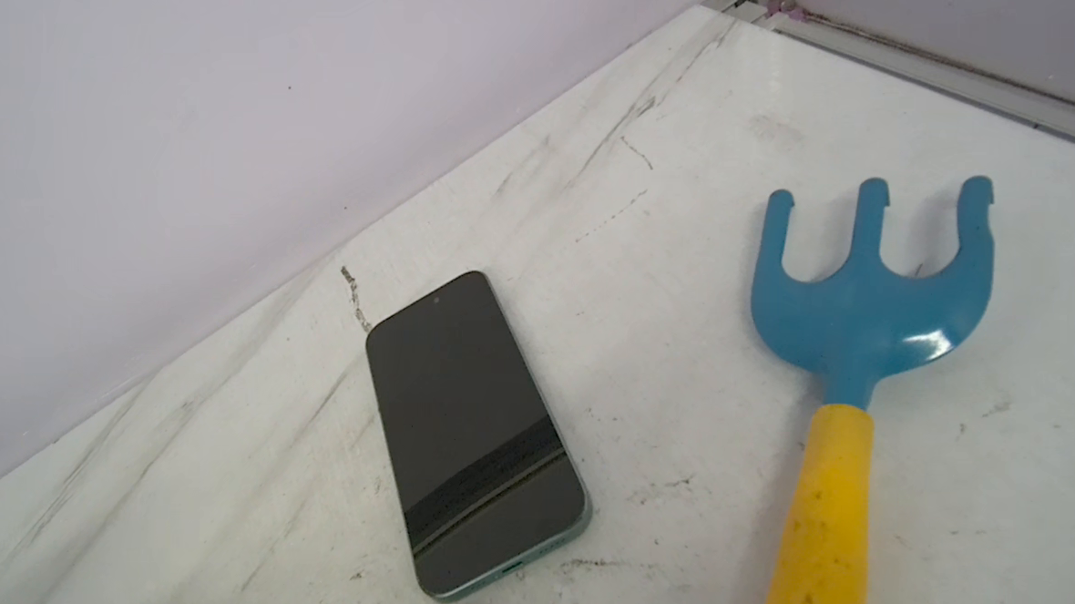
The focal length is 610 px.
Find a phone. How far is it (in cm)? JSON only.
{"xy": [494, 499], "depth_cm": 23.8}
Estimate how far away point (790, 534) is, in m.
0.18
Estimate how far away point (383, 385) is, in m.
0.30
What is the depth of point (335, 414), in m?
0.31
